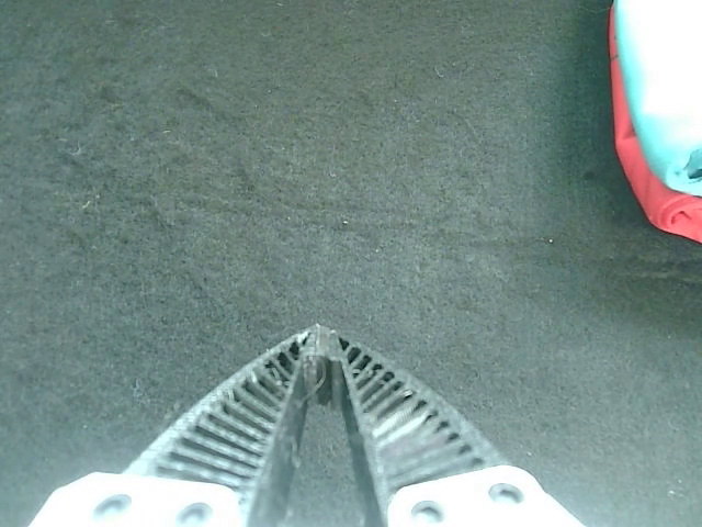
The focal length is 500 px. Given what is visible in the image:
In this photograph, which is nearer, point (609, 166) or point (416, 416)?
point (416, 416)

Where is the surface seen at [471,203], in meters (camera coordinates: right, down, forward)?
(0.047, -0.020, 0.188)

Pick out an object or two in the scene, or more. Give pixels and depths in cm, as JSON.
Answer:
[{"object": "cyan shirt", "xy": [664, 77], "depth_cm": 18.1}]

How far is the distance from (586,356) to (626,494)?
0.043 metres

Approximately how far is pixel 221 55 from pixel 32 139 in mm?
84

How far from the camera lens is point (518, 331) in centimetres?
17.1

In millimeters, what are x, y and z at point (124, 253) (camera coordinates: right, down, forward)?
(-80, -1, 182)

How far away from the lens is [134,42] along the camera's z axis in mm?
221

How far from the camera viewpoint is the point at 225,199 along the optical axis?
18.9 centimetres

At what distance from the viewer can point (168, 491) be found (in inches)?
2.92

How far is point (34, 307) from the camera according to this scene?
17.4cm

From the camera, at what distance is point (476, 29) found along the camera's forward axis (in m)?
0.223

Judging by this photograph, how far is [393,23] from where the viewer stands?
8.82 inches

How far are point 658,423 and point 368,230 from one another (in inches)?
4.49

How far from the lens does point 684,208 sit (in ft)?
0.548

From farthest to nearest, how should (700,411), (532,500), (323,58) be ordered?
1. (323,58)
2. (700,411)
3. (532,500)

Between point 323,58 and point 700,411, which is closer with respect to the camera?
point 700,411

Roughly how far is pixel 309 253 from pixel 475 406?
7.7cm
